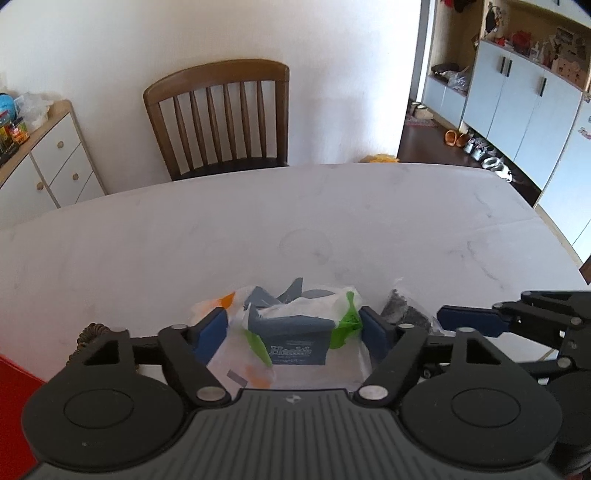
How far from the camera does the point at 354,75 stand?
85.7 centimetres

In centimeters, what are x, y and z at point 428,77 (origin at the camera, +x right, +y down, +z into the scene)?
(133.5, -165.5, 211.2)

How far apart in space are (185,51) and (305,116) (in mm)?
499

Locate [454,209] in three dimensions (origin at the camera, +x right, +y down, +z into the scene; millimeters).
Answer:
(187, -42, 280)

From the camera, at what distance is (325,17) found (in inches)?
26.40

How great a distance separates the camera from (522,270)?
221 mm

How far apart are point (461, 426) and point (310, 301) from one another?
11.0 cm

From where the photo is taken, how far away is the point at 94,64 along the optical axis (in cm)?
58.5

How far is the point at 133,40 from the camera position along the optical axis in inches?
22.88

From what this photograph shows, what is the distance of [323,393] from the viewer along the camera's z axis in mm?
61

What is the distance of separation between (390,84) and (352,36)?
26.0 cm

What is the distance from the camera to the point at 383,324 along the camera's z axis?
110 mm

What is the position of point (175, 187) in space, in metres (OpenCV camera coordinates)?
(-0.141, -0.071, 0.308)

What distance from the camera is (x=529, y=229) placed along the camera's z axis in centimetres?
26.0

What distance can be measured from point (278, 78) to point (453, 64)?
2.402 meters

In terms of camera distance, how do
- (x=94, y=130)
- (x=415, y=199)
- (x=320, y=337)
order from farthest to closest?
(x=94, y=130) > (x=415, y=199) > (x=320, y=337)

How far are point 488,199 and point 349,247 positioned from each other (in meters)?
0.221

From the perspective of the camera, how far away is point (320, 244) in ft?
0.812

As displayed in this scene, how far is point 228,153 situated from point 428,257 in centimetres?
84.8

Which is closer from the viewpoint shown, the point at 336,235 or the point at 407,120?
the point at 336,235

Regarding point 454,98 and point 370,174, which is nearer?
point 370,174

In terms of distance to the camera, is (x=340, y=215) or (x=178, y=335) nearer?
(x=178, y=335)

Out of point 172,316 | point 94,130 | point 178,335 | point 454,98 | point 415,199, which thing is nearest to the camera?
point 178,335
